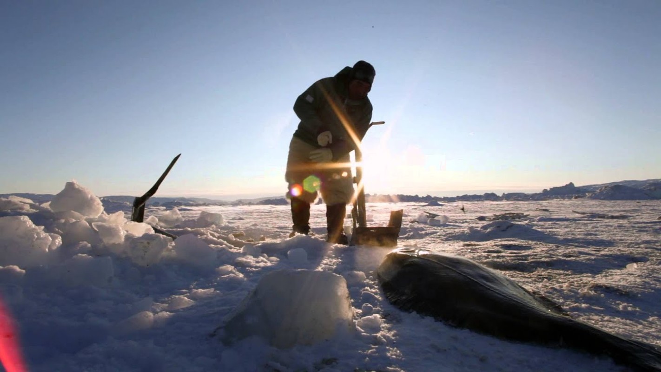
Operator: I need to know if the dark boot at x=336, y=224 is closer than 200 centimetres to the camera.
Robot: No.
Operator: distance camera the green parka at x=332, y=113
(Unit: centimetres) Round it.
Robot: 353 centimetres.
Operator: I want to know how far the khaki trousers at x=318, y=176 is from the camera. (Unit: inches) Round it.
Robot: 144 inches.
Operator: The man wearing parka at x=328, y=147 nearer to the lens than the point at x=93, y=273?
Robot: No.
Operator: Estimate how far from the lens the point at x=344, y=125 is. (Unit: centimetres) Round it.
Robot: 356 centimetres.
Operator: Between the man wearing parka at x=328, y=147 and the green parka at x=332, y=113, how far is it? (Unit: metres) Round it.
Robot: 0.32 metres.
